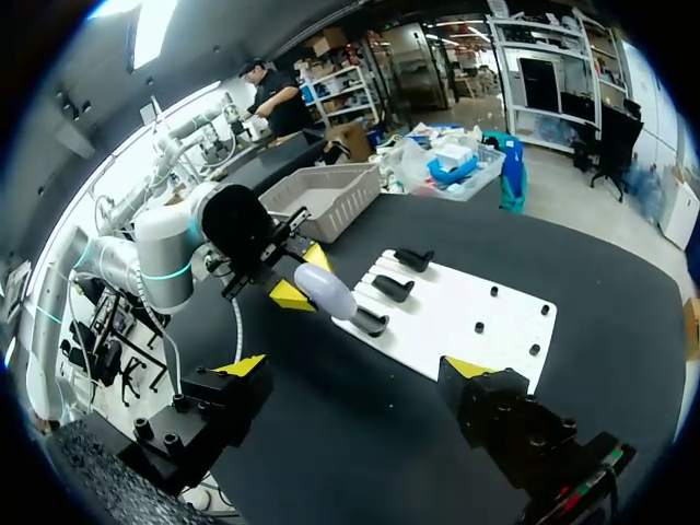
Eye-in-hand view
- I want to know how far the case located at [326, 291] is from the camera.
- The depth is 16.4 cm.
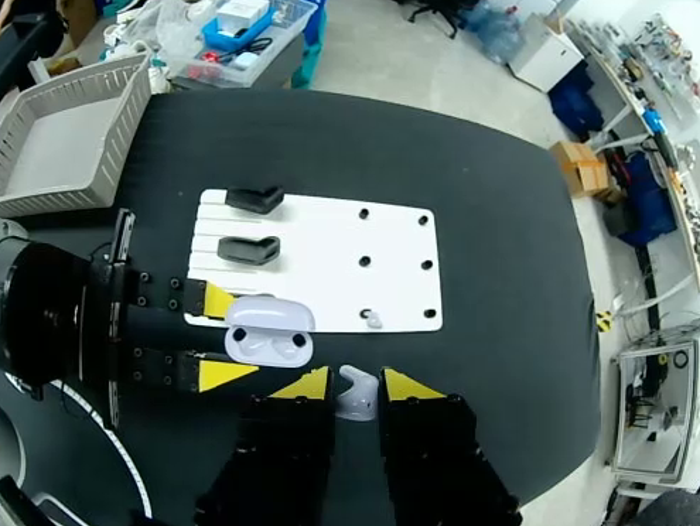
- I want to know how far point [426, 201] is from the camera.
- The depth is 40.4 cm.
